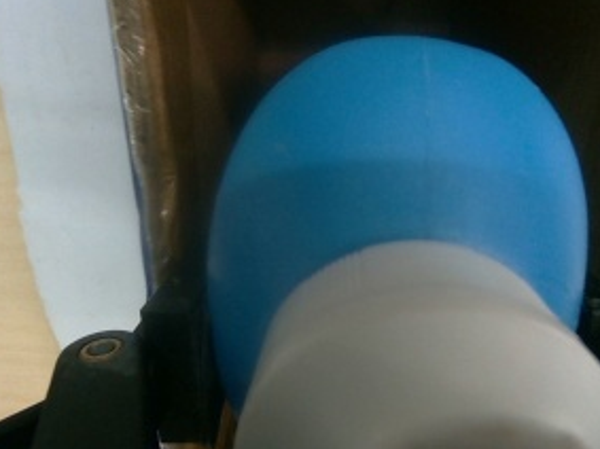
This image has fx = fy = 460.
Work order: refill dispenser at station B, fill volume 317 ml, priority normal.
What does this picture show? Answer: A close-up of a blue bottle-like object with a white top, with black gripper parts at the edges and a dark area behind it.
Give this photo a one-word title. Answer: Bottle
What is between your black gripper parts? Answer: A blue object with a white top
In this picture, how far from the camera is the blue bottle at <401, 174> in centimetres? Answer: 8 centimetres.
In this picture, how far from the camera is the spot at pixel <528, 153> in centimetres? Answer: 8 centimetres.
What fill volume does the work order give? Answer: The work order gives a fill volume of 317 ml.
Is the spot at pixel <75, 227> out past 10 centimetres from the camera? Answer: Yes.
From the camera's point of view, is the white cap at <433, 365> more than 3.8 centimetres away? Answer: Yes.
